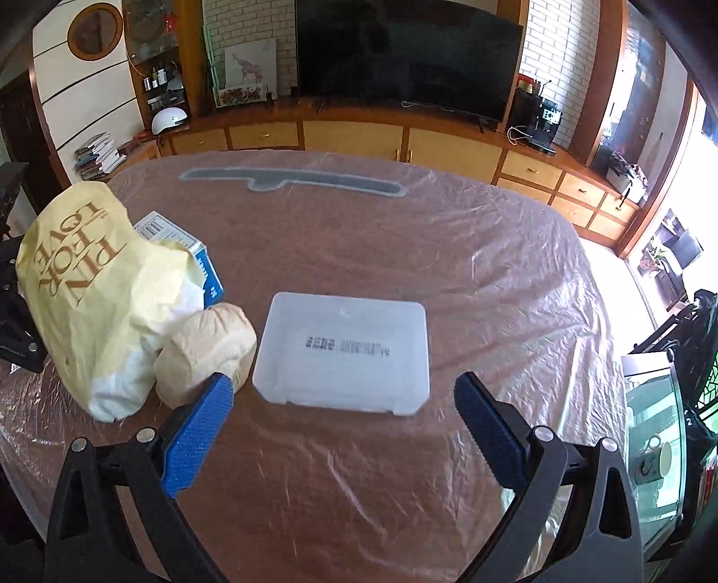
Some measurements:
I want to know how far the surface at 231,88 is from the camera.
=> Close to 128.5 cm.
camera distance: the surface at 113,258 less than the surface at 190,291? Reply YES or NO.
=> YES
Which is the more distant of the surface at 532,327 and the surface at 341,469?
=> The surface at 532,327, it's more distant.
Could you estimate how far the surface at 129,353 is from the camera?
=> The depth is 9.0 cm.
